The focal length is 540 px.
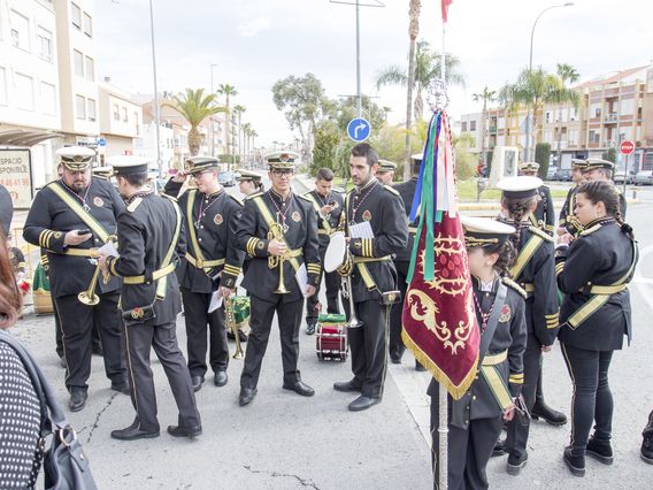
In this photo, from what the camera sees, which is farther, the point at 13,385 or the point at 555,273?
the point at 555,273

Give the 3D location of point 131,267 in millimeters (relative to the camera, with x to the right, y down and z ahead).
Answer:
(-1471, 169, 4071)

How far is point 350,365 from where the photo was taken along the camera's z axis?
6.00 meters

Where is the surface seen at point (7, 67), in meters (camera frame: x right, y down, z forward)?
(-15.50, -8.63, 26.26)

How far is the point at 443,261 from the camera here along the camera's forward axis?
277 centimetres

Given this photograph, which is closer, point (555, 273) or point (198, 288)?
point (555, 273)

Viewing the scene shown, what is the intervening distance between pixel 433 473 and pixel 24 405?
2340mm

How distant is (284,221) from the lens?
16.6 ft

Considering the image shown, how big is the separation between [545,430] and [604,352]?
969mm

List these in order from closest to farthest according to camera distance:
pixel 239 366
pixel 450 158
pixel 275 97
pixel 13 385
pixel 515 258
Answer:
pixel 13 385, pixel 450 158, pixel 515 258, pixel 239 366, pixel 275 97

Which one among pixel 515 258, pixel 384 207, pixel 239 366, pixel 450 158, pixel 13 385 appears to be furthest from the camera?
pixel 239 366

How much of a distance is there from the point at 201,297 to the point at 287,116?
60.3 meters

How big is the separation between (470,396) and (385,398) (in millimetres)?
2197

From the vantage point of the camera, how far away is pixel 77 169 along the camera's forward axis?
16.4 feet

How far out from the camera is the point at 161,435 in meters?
4.38

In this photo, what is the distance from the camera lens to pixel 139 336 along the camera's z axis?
168 inches

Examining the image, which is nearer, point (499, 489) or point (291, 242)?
point (499, 489)

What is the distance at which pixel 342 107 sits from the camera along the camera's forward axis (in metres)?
58.2

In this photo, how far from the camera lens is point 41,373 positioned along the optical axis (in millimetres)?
1578

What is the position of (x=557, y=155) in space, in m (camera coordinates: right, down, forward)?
(32.53, -12.57, 75.40)

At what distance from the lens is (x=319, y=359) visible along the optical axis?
6.13 metres

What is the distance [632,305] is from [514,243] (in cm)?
577

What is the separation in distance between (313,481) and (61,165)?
3669mm
